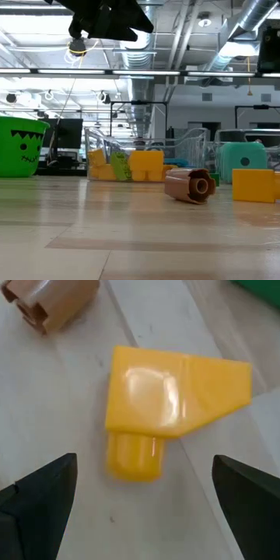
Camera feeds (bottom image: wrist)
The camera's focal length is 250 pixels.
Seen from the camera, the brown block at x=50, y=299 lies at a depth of 119 millimeters.
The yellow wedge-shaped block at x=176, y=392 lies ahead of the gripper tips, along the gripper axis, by 10 millimeters.
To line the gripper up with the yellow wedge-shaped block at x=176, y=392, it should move 13 millimeters to the right and 29 millimeters up.
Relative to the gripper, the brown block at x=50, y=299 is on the left.
